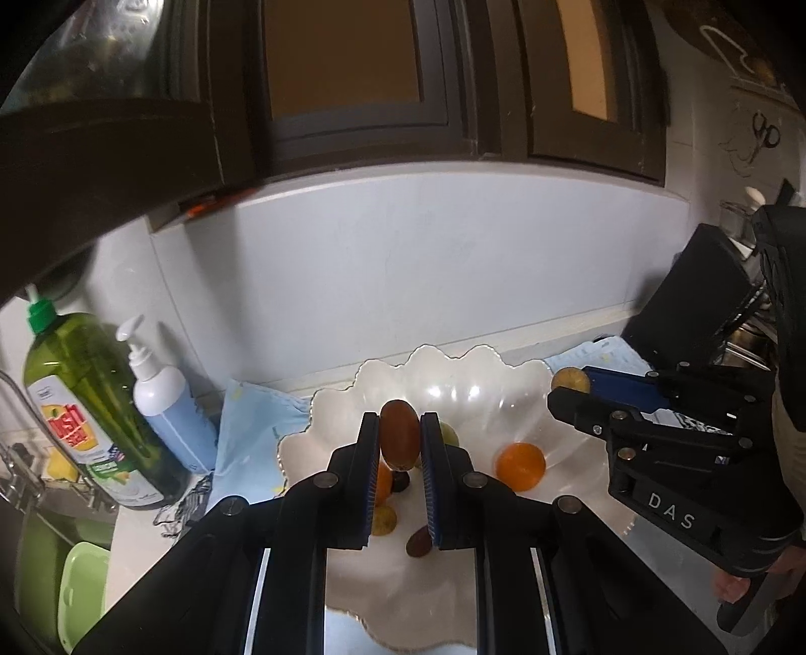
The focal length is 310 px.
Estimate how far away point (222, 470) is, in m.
0.27
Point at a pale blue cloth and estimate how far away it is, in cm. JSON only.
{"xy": [258, 414], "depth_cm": 30.1}
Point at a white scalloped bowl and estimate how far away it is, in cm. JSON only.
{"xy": [409, 603], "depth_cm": 16.0}
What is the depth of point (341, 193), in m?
0.24
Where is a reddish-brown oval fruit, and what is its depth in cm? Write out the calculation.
Pixel: (398, 419)
Edge pixels: (398, 399), (400, 470)
Apparent size = √((400 − 398)² + (470 − 399)²) = 71 px
Actual size ≈ 2.9 cm
Distance from the camera = focal length × actual size / apparent size = 310 × 2.9 / 71 = 12.7 cm
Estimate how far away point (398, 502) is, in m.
0.25
